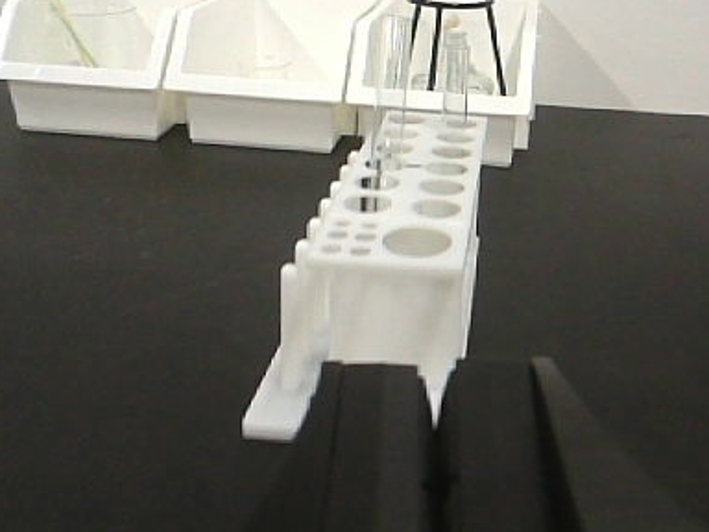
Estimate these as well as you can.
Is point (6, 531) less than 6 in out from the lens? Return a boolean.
False
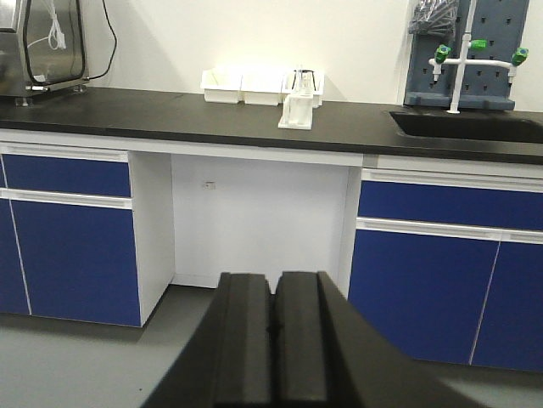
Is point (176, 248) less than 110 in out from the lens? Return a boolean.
True
